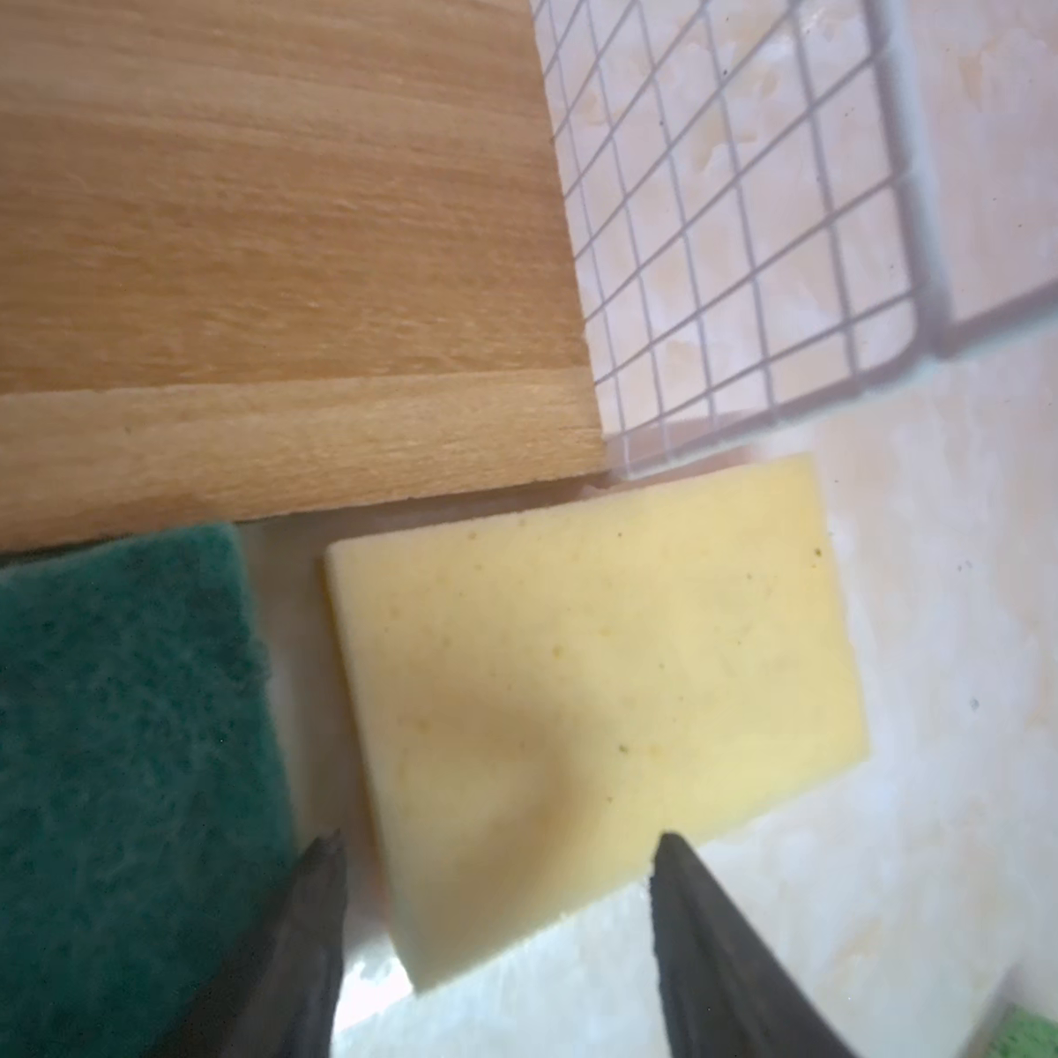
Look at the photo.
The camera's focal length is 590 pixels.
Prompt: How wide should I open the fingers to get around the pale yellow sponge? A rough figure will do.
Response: About 3 in

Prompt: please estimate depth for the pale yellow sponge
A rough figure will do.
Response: About 4 in

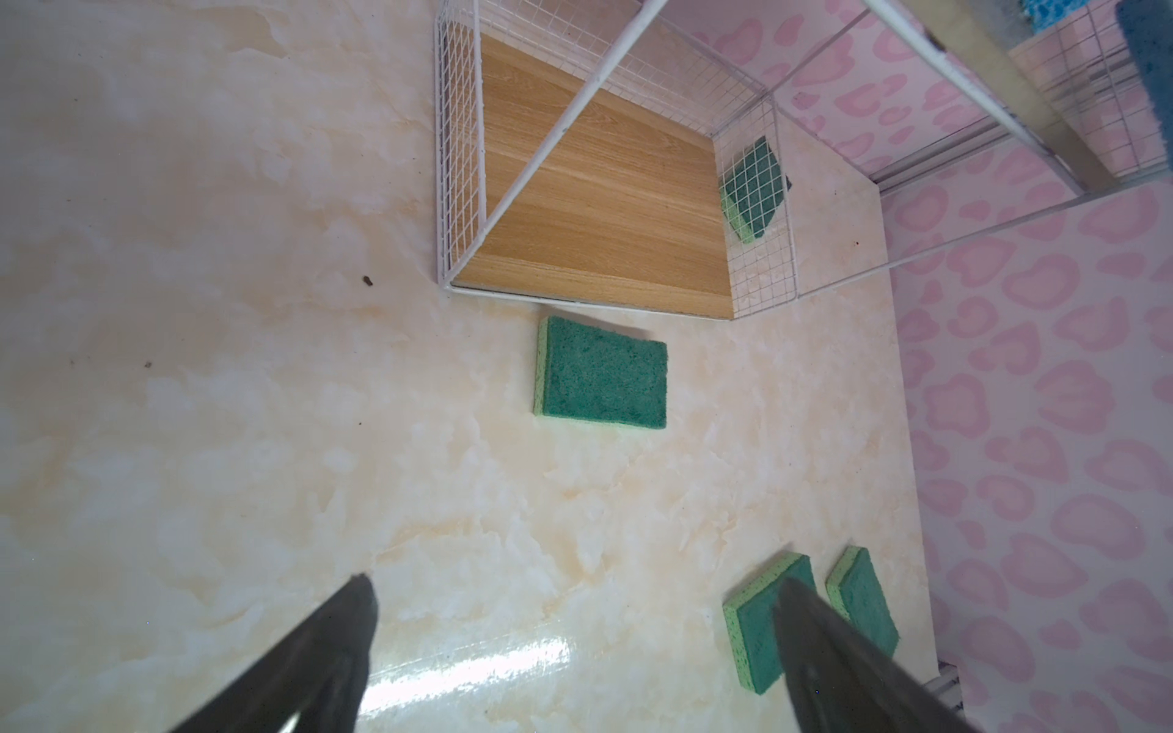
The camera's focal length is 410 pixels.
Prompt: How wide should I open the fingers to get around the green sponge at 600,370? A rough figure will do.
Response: About 3 in

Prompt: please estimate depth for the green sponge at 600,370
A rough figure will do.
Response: About 12 in

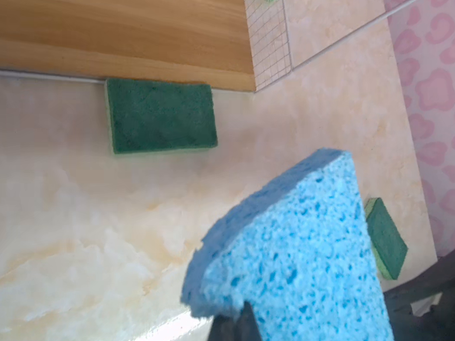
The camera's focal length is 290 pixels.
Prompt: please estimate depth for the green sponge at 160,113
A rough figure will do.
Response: About 12 in

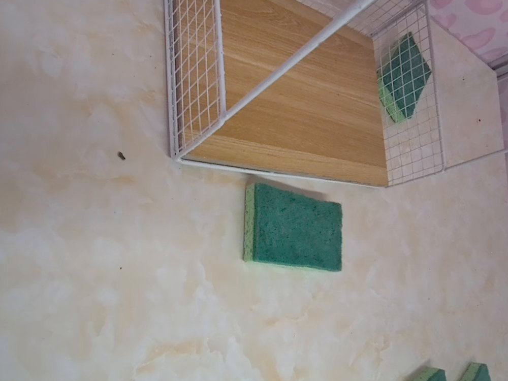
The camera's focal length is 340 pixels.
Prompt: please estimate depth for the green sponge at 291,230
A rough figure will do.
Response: About 13 in

